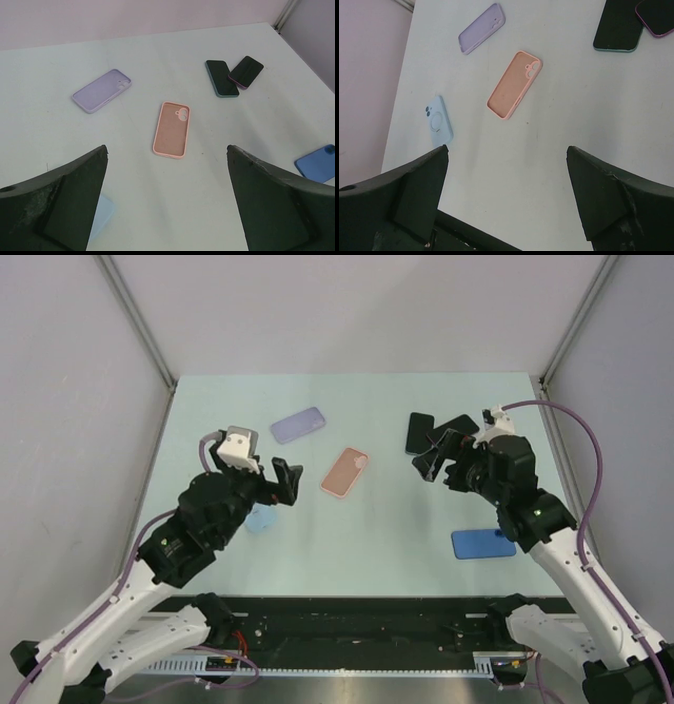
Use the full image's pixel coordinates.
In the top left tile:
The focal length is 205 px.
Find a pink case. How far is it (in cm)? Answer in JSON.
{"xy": [172, 130], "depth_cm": 50.3}
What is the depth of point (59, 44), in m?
0.594
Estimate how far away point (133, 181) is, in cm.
42.9
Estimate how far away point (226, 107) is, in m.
0.568
